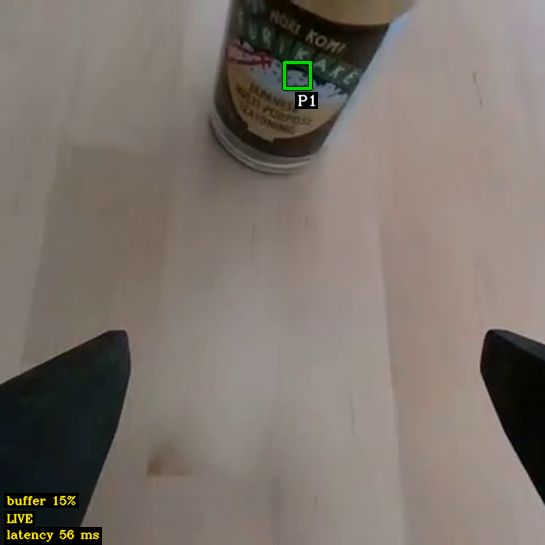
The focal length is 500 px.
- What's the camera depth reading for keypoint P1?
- approx. 167 millimeters
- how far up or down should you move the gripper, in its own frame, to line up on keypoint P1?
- up 61 millimeters
